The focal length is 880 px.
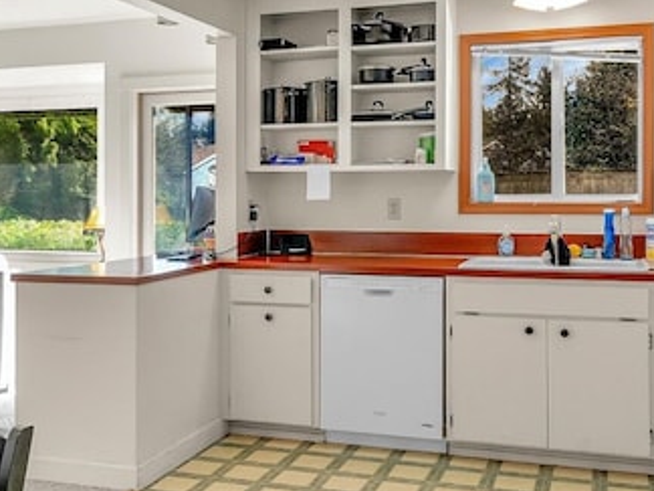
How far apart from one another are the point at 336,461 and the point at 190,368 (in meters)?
0.80

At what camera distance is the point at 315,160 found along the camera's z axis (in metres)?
4.76

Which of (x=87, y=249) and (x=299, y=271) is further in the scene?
(x=87, y=249)

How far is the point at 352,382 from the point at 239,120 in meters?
1.54

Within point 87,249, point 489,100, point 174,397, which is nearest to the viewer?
point 174,397

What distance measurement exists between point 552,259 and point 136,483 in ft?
7.14

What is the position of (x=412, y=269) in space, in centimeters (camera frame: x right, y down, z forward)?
(41, 11, 419)

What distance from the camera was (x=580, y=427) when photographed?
4.01 metres

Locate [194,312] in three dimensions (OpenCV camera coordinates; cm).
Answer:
(-63, 31, 418)

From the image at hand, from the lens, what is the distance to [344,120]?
4644 millimetres

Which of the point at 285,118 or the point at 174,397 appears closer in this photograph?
the point at 174,397

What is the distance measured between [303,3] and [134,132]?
1.65 metres

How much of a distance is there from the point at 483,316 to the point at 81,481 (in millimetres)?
1902

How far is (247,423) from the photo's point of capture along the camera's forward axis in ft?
14.9

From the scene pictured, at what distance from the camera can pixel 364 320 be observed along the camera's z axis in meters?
4.27

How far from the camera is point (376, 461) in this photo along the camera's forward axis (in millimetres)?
4143

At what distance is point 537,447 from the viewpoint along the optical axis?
4.08 metres

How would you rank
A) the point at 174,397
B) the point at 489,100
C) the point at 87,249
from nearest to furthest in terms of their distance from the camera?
the point at 174,397
the point at 489,100
the point at 87,249

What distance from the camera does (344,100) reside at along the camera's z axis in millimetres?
4636

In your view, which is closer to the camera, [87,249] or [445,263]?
[445,263]

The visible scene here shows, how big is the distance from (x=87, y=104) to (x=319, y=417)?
3326 millimetres

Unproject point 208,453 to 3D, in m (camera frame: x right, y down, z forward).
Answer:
(-0.56, 0.98, 4.24)

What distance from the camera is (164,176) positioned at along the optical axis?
19.0 ft
